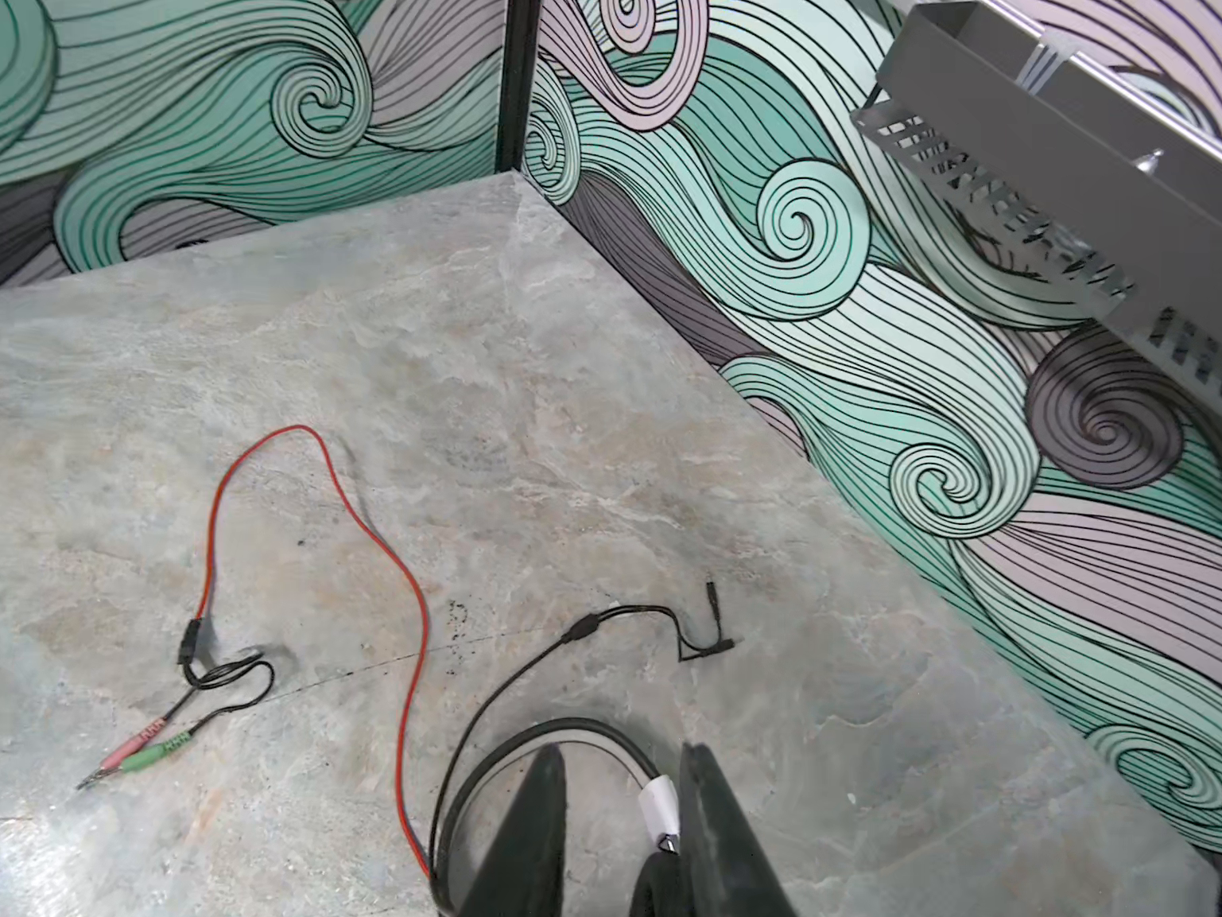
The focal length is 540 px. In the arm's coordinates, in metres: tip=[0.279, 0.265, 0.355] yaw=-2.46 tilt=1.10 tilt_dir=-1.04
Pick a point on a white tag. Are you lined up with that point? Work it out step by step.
White tag: pixel (660, 810)
Going straight down, the gripper lands at: (472, 842)
Gap right in the image ≈ 0.119 m
Gap up in the image ≈ 0.014 m
Image right, in the arm's axes = (cos(yaw), sin(yaw)) = (cos(-2.46), sin(-2.46)) = (-0.777, -0.630)
Image up, in the arm's axes = (-sin(yaw), cos(yaw)) = (0.630, -0.777)
Move = gap right × image right + gap up × image up = 0.119 × (-0.777, -0.630) + 0.014 × (0.630, -0.777) = (-0.084, -0.086) m
New position = tip + move = (0.279, 0.265) + (-0.084, -0.086) = (0.195, 0.179) m
Length of the move = √((-0.084)² + (-0.086)²) = 0.120 m
Lined up (within 0.02 m)? 0.120 ≥ 0.02, so no
